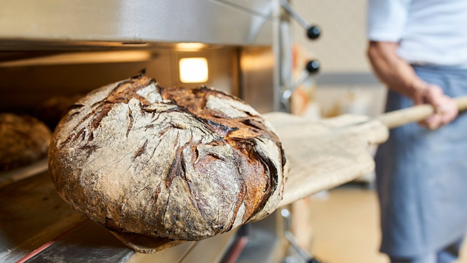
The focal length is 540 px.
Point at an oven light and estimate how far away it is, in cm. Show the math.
Position in the image: (193, 70)
Opposite edges: (180, 69), (207, 70)
Apparent size = √((207 − 180)² + (70 − 69)²) = 27 px
Actual size ≈ 7.0 cm
Depth = focal length × actual size ÷ apparent size = 540 × 7.0 ÷ 27 = 140.0 cm
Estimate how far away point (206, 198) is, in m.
0.84
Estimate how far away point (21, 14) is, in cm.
74.6
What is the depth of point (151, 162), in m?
0.84
